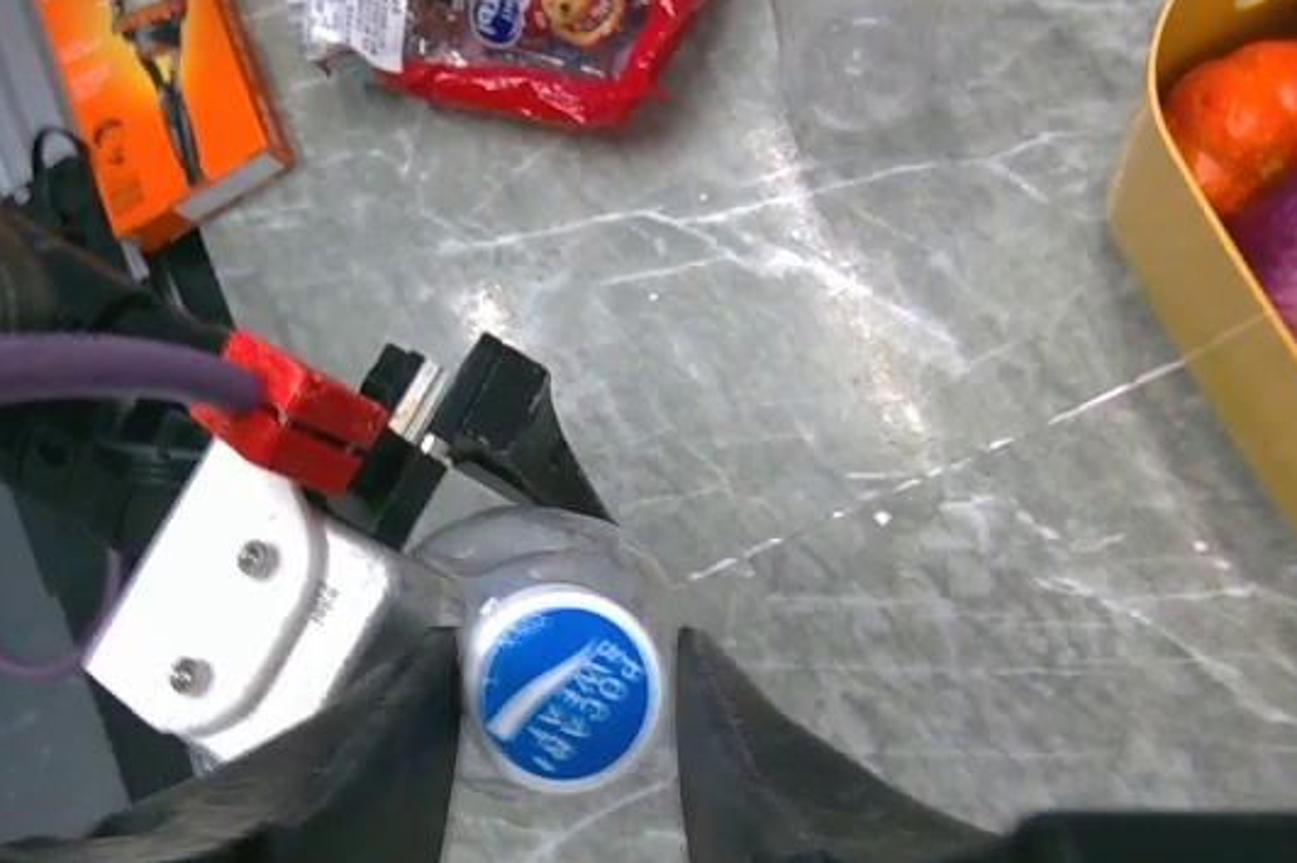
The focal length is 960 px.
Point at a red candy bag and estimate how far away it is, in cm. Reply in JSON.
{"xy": [535, 37], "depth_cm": 42.1}
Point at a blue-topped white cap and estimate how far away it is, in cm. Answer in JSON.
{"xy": [561, 661], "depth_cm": 13.3}
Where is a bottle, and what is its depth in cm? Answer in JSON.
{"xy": [566, 600], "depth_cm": 13.3}
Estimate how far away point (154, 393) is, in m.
0.117
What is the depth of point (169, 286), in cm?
51.4
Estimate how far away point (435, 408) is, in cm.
20.0
